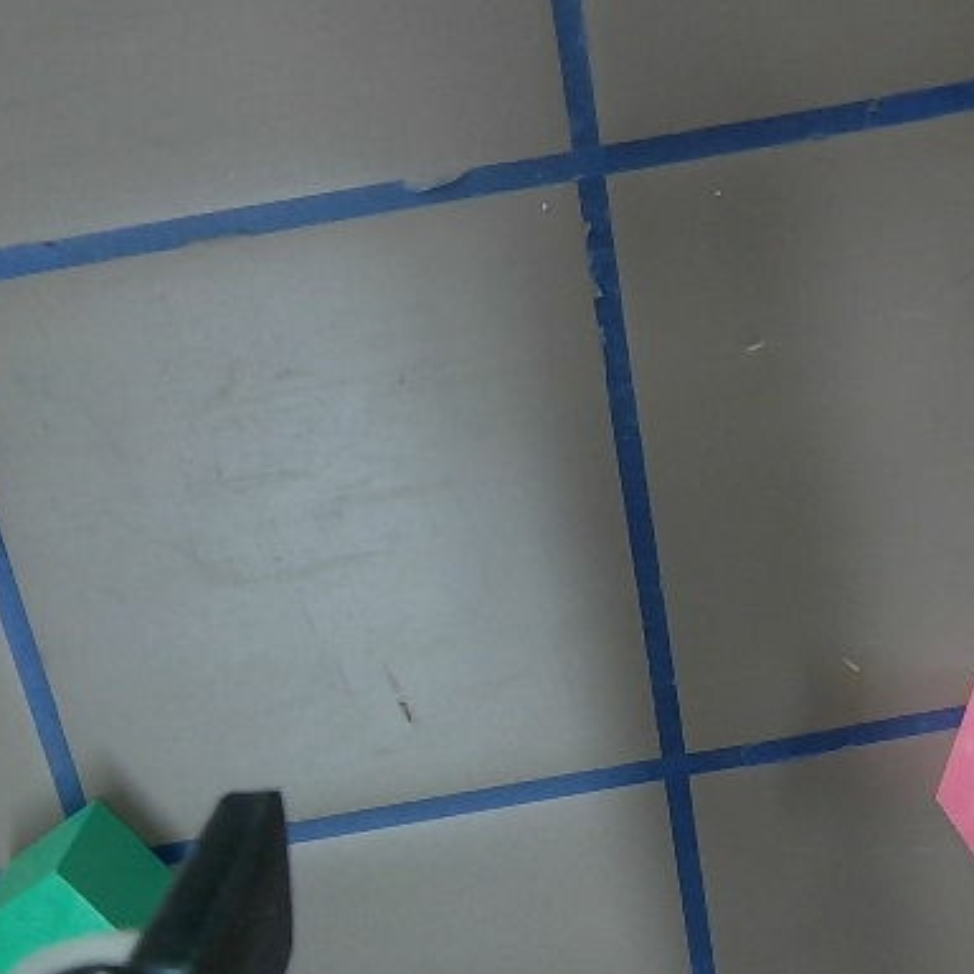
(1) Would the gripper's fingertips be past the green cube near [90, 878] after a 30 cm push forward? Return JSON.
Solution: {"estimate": true}
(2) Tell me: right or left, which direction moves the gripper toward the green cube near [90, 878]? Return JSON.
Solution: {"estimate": "left"}
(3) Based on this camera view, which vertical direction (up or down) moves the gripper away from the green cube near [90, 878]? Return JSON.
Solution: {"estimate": "up"}
